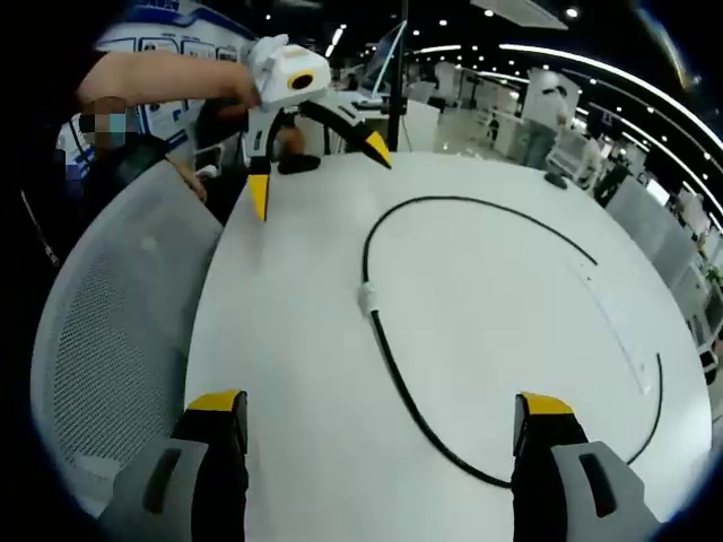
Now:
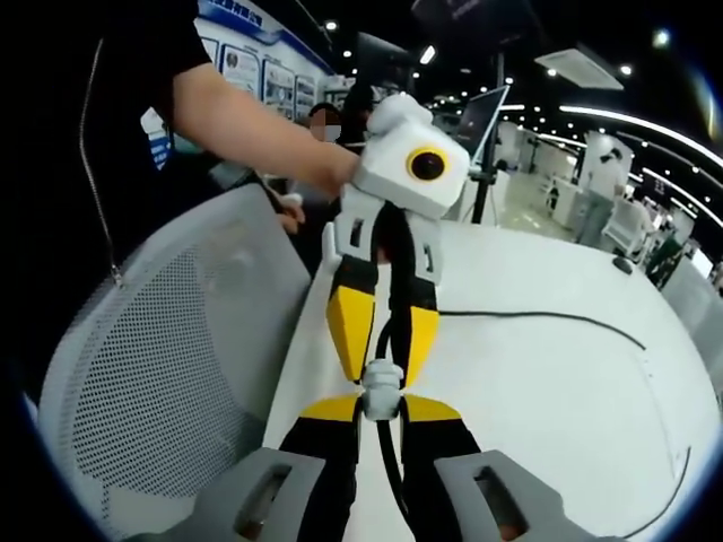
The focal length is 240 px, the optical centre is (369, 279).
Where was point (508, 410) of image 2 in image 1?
[400, 309]
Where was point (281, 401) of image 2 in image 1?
[197, 329]
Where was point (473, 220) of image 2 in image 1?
[390, 149]
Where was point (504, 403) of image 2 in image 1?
[395, 303]
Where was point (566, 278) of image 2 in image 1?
[484, 190]
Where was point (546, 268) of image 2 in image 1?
[460, 182]
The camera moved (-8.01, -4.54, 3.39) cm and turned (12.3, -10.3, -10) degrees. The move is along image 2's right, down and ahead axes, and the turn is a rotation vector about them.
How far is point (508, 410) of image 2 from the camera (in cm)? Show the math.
In image 1: (400, 309)
Lens distortion: too large to triangulate
Estimated depth ≈ 18.9 cm
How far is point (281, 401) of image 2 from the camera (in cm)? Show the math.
In image 1: (197, 329)
Lens distortion: too large to triangulate
Estimated depth ≈ 19.8 cm
